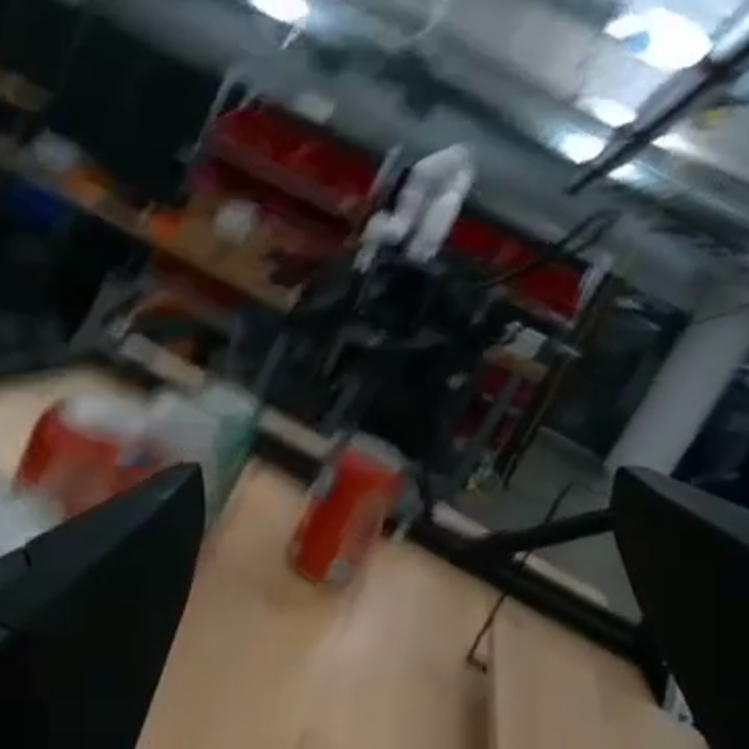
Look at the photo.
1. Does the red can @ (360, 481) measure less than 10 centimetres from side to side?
yep
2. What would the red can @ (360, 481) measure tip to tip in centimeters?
13.2
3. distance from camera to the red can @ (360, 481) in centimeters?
55.8
